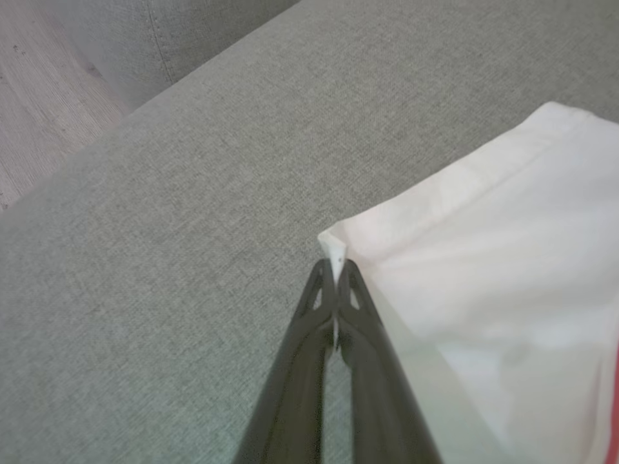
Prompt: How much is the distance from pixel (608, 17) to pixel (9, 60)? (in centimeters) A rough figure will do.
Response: 94 cm

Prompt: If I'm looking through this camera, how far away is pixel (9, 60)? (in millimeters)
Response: 655 mm

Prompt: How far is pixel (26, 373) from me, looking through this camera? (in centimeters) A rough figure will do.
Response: 12 cm

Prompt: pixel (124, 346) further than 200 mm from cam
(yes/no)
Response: no

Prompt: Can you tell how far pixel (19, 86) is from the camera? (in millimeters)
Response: 633 mm

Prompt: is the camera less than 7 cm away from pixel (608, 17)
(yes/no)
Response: no

